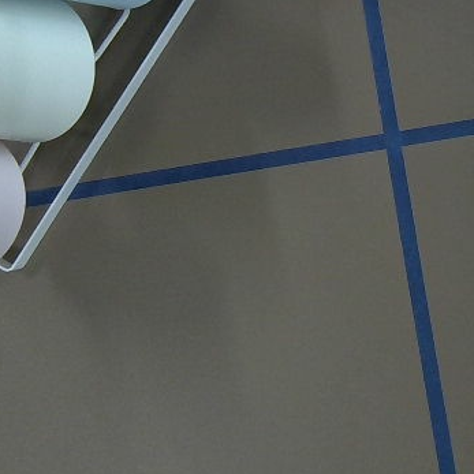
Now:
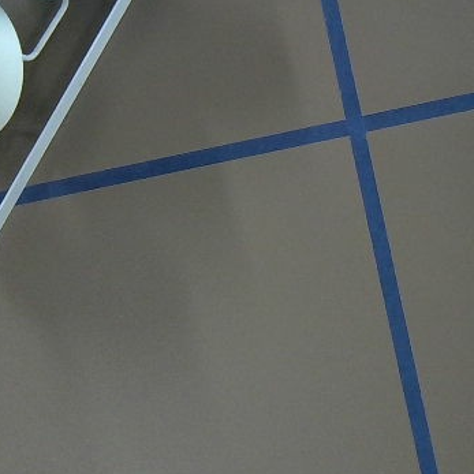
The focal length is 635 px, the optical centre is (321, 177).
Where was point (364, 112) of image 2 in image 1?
[401, 127]
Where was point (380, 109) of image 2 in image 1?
[416, 126]
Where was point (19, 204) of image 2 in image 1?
[71, 199]
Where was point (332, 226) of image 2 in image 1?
[366, 234]
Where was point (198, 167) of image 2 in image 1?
[242, 172]
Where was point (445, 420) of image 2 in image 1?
[466, 424]
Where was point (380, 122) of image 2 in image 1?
[416, 137]
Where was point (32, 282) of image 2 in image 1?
[79, 273]
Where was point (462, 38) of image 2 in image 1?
out of view
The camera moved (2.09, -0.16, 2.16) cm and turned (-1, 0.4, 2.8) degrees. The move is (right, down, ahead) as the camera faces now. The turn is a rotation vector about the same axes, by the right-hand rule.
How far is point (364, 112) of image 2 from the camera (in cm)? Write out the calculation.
Same point in image 1: (401, 127)
Lens distortion: small
With the camera's turn undone = (401, 127) rotated by (1, -0.4, -2.8) degrees = (394, 112)
Shift in x = 394 - 364 = 30 px
Pixels from centre = 394 - 321 = 73 px
Depth = (focal length * move right - pixels from centre * move ahead) / shift = (635 * 2.09 - 73 * 2.16) / 30 = (1327.15 - 157.68) / 30 = 1169.47 / 30 = 39.0 cm
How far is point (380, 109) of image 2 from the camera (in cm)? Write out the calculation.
Same point in image 1: (416, 126)
Lens distortion: small
With the camera's turn undone = (416, 126) rotated by (1, -0.4, -2.8) degrees = (409, 110)
Shift in x = 409 - 380 = 29 px
Pixels from centre = 409 - 321 = 88 px
Depth = (focal length * move right - pixels from centre * move ahead) / shift = (635 * 2.09 - 88 * 2.16) / 29 = (1327.15 - 190.08) / 29 = 1137.07 / 29 = 39.2 cm
